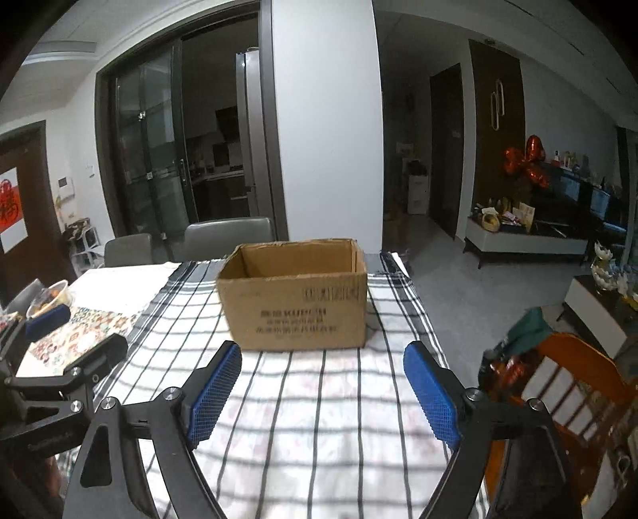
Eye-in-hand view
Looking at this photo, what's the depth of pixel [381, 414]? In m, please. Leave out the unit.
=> 0.309
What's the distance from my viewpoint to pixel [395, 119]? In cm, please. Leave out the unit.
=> 298.2
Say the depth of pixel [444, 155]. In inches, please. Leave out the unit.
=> 102.6
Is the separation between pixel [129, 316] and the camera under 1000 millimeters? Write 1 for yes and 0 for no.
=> 1
